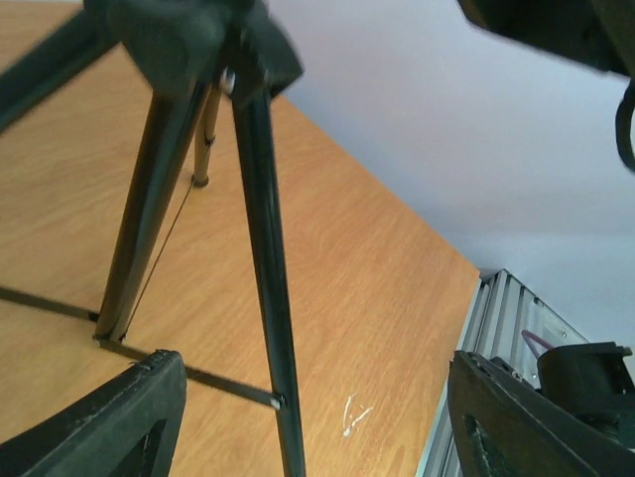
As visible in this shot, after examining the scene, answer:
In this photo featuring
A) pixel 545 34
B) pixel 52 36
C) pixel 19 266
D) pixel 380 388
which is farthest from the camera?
pixel 380 388

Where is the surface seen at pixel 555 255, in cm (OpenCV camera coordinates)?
(38.8, 3.3, 62.0)

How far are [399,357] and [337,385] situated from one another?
0.094 meters

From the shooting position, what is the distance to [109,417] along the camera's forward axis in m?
0.064

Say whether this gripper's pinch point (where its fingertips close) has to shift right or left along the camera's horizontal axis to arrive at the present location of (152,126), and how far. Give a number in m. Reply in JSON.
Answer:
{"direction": "left", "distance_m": 0.065}

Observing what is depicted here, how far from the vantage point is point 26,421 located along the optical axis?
9.53 inches

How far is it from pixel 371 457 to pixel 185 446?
163mm

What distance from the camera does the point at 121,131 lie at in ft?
1.419

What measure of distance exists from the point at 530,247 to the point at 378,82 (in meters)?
0.367

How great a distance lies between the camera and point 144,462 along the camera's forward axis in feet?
0.263

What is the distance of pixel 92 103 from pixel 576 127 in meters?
0.622

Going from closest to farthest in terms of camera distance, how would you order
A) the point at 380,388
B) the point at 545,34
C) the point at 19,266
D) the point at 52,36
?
1. the point at 52,36
2. the point at 545,34
3. the point at 19,266
4. the point at 380,388

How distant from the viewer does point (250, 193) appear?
0.132 m

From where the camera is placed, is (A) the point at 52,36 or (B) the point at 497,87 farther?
(B) the point at 497,87

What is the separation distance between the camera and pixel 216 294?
0.365m

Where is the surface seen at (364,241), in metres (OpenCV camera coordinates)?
(0.068, 0.009, 0.527)

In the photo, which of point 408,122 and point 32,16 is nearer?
point 32,16

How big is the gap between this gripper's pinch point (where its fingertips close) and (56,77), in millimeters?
114

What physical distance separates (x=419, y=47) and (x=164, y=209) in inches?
20.81

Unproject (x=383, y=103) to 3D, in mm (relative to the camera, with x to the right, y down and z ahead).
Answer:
(114, -217, 640)

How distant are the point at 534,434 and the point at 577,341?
71.7cm

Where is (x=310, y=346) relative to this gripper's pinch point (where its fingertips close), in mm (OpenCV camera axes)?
(-5, 75, 286)

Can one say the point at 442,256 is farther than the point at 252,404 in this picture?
Yes

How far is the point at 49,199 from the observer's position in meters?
0.341

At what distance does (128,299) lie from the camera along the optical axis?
235 millimetres

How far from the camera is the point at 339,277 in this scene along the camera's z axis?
18.11 inches

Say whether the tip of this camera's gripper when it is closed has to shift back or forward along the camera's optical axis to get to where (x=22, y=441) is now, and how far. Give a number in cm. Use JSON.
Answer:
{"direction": "back", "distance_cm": 3.8}
